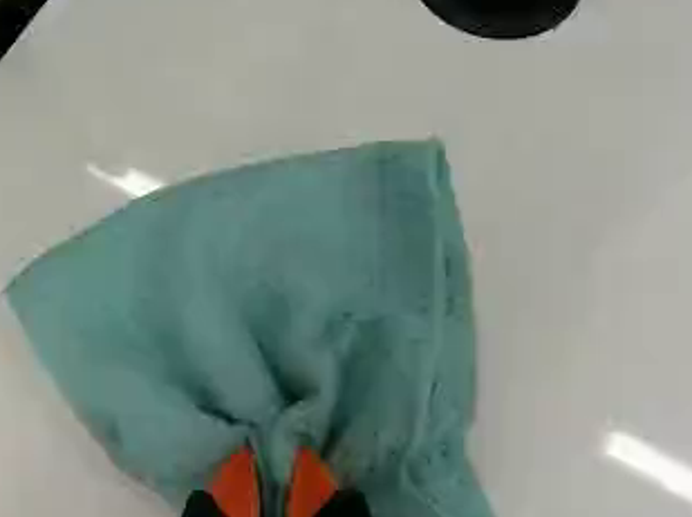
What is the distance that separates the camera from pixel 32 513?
0.175 meters

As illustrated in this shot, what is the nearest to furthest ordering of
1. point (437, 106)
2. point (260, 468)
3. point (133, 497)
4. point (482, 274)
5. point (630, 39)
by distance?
point (260, 468) → point (133, 497) → point (482, 274) → point (437, 106) → point (630, 39)

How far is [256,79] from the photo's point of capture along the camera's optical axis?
0.902 feet

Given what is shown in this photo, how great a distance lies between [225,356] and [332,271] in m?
0.051

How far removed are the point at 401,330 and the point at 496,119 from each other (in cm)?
13.4

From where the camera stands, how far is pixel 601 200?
0.885 ft

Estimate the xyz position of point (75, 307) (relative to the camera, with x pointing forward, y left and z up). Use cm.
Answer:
(19.0, 10.1, -1.7)

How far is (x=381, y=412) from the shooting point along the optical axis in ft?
0.572

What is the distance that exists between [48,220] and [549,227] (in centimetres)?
22.1

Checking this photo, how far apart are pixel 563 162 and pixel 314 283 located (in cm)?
14.1

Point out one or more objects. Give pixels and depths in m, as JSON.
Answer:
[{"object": "towel", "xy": [314, 254], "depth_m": 0.207}]

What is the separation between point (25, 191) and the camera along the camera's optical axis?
0.233 meters

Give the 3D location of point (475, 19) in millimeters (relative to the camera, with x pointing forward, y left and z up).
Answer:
(305, -60, 112)

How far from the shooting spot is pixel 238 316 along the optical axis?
7.60 inches

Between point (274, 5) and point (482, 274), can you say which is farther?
point (274, 5)

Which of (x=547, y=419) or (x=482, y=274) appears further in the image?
(x=482, y=274)

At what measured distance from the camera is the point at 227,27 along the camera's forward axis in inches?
11.25

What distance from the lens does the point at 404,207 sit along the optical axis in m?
0.217
